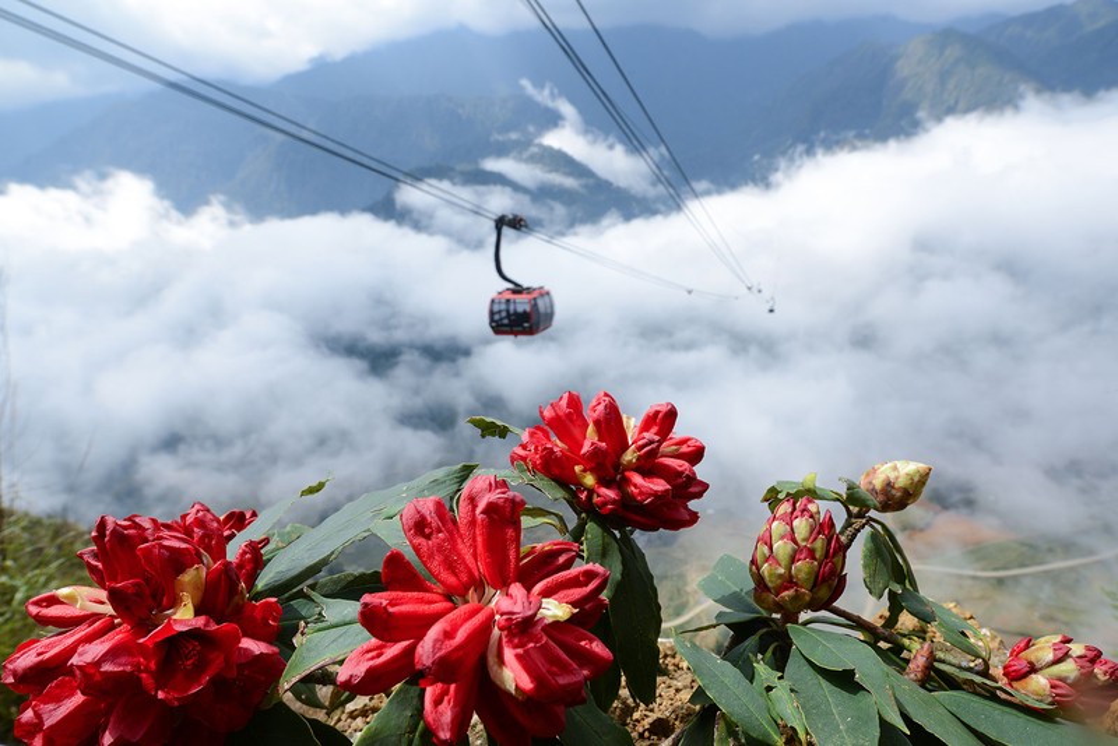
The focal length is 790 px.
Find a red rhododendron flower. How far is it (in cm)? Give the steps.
Location: (618, 461)
Endpoints: (528, 428), (702, 495)
Size in the image = √((702 - 528)² + (495 - 428)²) = 186 px
Real size ≈ 10.0 cm
Depth = focal length × real size / size in the image = 790 × 10.0 / 186 = 42.5 cm
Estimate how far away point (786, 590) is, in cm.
44.4
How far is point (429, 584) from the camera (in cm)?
31.5
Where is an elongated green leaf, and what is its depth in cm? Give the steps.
Location: (351, 528)
Endpoints: (256, 584), (474, 464)
Size in the image = √((474 - 256)² + (584 - 464)²) = 249 px
Real size ≈ 13.0 cm
Depth = focal length × real size / size in the image = 790 × 13.0 / 249 = 41.2 cm
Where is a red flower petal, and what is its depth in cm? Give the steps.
Location: (495, 531)
Endpoints: (494, 479), (499, 587)
Size in the image = √((499 - 494)² + (587 - 479)²) = 108 px
Real size ≈ 4.2 cm
Depth = focal length × real size / size in the image = 790 × 4.2 / 108 = 30.7 cm
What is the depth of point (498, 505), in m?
0.306
